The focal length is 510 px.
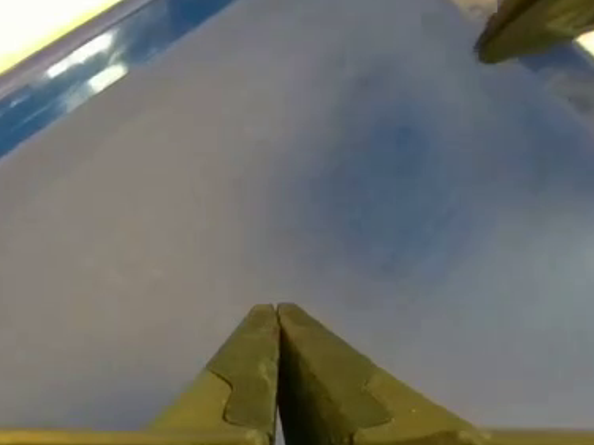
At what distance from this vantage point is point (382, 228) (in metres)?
0.255

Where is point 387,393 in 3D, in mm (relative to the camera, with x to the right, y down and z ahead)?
(12, 23, 69)

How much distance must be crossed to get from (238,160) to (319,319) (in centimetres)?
8.1

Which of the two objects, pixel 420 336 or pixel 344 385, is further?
pixel 420 336

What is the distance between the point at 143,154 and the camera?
0.734 ft

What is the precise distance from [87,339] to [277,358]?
0.439ft

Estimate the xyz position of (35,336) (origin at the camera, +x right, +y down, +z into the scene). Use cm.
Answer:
(-9.9, 4.3, 18.1)

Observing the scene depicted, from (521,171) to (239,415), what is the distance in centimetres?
27.7

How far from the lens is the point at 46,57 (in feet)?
0.727

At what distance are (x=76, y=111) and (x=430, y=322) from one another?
0.187 metres

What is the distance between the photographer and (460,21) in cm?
33.0

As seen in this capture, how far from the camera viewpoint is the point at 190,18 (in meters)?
0.260

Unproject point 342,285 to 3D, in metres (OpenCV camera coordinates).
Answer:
(0.020, 0.029, 0.237)

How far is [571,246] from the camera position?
0.959 feet

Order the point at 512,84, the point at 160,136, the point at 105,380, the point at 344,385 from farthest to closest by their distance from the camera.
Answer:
the point at 512,84
the point at 160,136
the point at 105,380
the point at 344,385

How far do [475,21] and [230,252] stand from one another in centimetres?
22.4

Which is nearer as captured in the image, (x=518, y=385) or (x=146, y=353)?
(x=146, y=353)

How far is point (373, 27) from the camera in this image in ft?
0.995

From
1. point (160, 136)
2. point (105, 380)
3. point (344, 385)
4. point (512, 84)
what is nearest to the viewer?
point (344, 385)

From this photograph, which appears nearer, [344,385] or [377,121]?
[344,385]

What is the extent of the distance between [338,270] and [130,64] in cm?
13.8

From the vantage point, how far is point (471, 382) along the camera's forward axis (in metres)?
0.243

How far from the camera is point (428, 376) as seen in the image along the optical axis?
0.777ft
